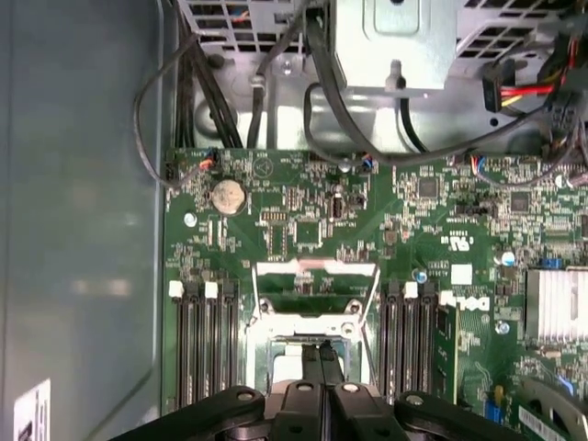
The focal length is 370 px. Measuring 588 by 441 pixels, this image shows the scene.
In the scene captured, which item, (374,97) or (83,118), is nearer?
(83,118)

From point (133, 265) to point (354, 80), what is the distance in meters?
0.138

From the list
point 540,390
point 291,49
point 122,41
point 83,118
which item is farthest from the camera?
point 291,49

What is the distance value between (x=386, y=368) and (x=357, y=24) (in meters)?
0.188

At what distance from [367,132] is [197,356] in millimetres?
177

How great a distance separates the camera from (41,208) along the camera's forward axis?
11.0 centimetres

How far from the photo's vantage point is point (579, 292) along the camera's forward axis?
8.51 inches

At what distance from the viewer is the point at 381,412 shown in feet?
0.311

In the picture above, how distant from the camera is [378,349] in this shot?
0.731 feet

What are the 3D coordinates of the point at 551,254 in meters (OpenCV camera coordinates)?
(0.162, 0.017, 0.225)

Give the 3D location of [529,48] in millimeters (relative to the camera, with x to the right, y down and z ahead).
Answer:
(137, -104, 208)

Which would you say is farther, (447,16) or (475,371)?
(475,371)

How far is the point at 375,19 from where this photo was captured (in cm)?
14.3

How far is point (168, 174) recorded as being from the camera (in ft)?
0.710

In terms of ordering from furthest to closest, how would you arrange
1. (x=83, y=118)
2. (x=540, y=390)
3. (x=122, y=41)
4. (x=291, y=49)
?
(x=291, y=49)
(x=540, y=390)
(x=122, y=41)
(x=83, y=118)

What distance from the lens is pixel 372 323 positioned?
0.733ft

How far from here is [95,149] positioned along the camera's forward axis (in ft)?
0.466

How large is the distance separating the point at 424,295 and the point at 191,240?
0.465 feet

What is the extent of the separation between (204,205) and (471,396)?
0.205 metres

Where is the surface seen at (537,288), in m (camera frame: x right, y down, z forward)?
(0.148, 0.036, 0.216)

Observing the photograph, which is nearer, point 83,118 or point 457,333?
point 83,118

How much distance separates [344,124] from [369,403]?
0.383 feet

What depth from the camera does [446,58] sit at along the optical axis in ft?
0.470
